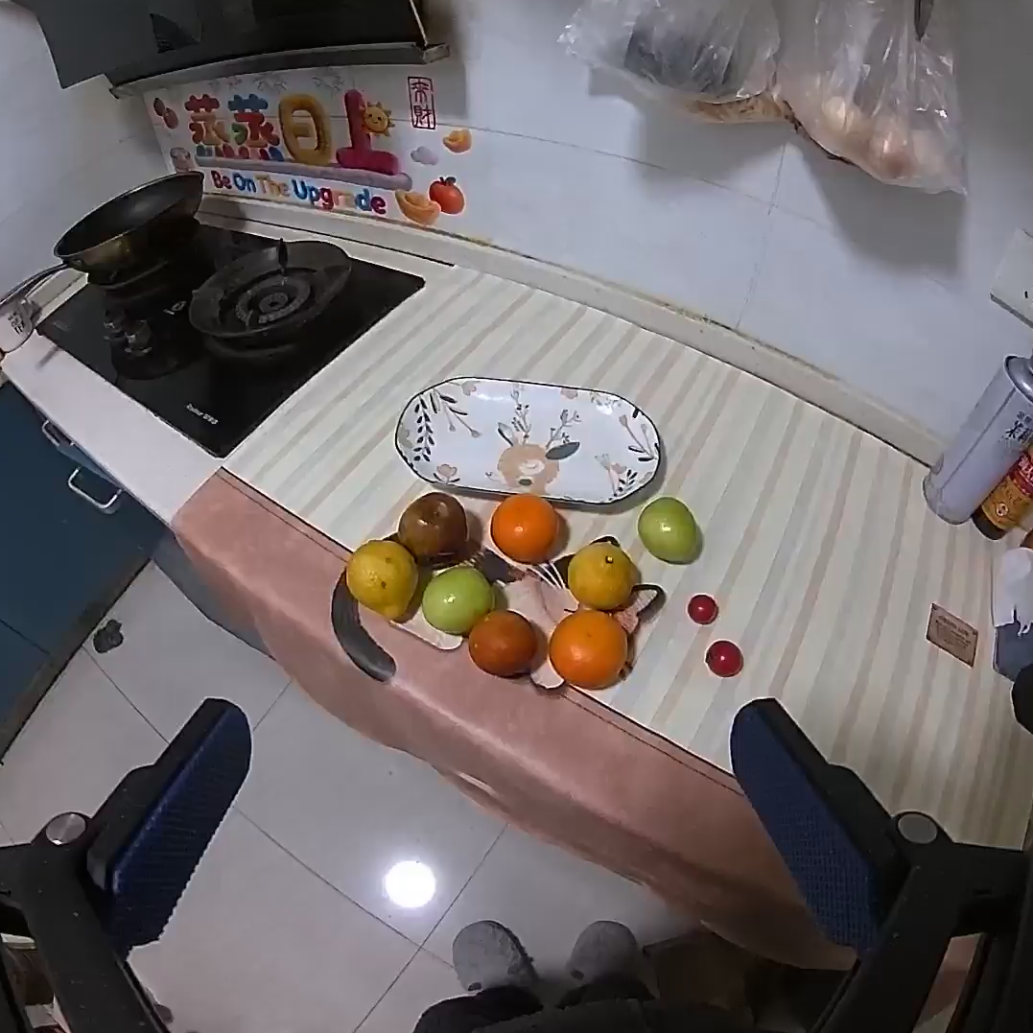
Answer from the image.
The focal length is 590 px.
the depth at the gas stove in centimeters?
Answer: 69.6 centimetres.
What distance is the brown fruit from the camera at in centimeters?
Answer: 51.6 centimetres.
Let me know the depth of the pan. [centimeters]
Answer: 75.4 centimetres.
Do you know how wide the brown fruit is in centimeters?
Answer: 6.6 centimetres.
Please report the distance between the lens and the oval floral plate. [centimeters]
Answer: 62.2 centimetres.
